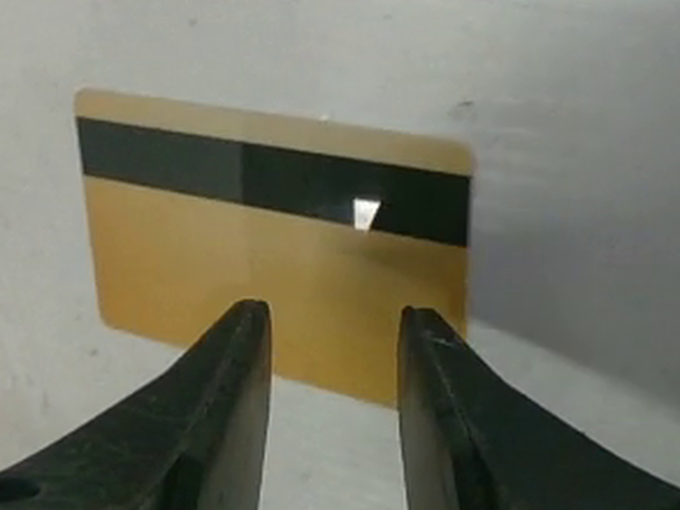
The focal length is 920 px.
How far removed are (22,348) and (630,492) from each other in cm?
17.7

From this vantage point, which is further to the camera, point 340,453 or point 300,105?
point 340,453

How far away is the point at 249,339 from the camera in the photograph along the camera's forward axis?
0.123 m

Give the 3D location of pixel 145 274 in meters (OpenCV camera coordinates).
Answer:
(-0.040, 0.004, 0.190)

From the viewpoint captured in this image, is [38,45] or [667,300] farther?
[38,45]

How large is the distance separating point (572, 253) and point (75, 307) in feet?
0.374

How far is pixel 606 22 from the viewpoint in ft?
0.413

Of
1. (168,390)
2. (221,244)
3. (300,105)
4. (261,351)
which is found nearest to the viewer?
(168,390)

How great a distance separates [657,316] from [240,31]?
0.272 ft

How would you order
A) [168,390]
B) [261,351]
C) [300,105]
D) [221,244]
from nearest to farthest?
[168,390], [261,351], [300,105], [221,244]

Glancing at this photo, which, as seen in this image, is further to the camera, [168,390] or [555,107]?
[555,107]

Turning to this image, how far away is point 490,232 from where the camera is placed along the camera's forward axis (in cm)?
14.8

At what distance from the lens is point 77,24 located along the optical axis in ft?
0.568

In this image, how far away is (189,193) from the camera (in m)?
0.176

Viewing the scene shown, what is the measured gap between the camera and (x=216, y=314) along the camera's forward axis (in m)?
0.184

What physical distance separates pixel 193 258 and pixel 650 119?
3.64 inches

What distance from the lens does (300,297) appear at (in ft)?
0.565

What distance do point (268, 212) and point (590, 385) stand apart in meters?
0.064

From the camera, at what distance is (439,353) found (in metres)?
0.116

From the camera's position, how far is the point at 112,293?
197 mm

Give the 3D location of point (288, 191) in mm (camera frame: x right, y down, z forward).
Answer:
(-9, -12, 164)

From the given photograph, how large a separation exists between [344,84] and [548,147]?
0.035 m

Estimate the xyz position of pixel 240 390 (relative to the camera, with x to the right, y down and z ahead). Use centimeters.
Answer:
(-1.1, 1.6, 10.7)
